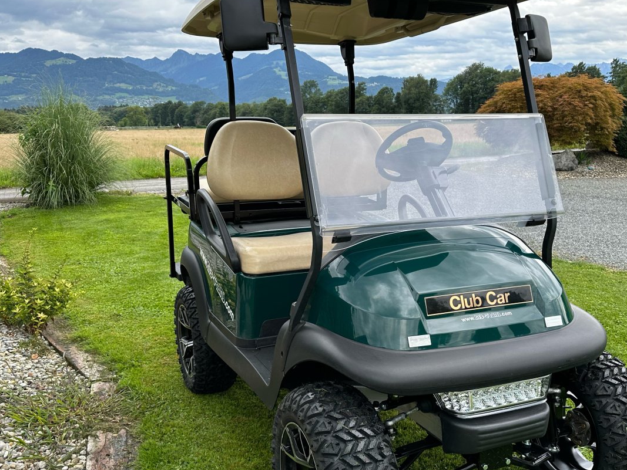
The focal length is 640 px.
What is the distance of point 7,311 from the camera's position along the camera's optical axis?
4.69 m

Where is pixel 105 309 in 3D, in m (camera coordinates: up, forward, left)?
(-0.65, 5.56, 1.80)

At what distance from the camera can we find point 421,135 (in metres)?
2.41

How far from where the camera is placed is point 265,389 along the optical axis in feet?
8.34

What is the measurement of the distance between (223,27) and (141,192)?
1260 cm

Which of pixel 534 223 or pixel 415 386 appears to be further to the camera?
pixel 534 223

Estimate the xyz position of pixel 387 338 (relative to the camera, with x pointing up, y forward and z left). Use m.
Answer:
(-0.32, 1.94, -0.23)

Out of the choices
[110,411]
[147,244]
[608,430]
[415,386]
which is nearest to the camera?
[415,386]

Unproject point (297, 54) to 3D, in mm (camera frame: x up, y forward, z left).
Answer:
(646, 2352, 55)

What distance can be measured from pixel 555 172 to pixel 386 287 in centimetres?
93

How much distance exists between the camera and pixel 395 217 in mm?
2292

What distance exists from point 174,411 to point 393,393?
2.03m

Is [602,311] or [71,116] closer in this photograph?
[602,311]

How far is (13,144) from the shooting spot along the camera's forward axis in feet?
40.4

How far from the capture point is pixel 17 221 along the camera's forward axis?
1050cm

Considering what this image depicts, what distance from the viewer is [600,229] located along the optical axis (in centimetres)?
894

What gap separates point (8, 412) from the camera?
10.6ft

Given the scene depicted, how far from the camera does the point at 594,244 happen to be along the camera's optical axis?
7.96 meters

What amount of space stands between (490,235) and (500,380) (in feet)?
2.11

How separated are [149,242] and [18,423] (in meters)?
5.49

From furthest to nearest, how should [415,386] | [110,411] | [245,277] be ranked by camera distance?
[110,411], [245,277], [415,386]

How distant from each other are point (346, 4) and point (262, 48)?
2.76ft
